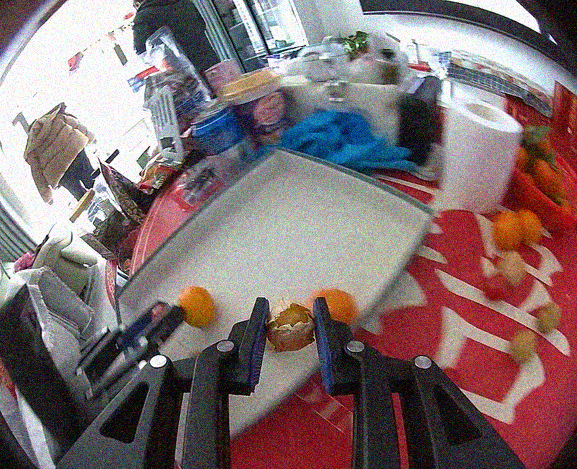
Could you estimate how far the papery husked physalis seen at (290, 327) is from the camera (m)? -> 0.104m
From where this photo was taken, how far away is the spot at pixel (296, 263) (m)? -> 0.199m
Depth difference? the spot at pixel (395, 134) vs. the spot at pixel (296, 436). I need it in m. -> 0.097m
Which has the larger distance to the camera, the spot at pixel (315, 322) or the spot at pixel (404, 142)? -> the spot at pixel (404, 142)
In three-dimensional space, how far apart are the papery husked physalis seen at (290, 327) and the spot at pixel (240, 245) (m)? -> 0.143m
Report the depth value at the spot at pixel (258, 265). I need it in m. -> 0.209m
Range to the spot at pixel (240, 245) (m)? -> 0.231m
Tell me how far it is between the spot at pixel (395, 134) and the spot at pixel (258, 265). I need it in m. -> 0.210m
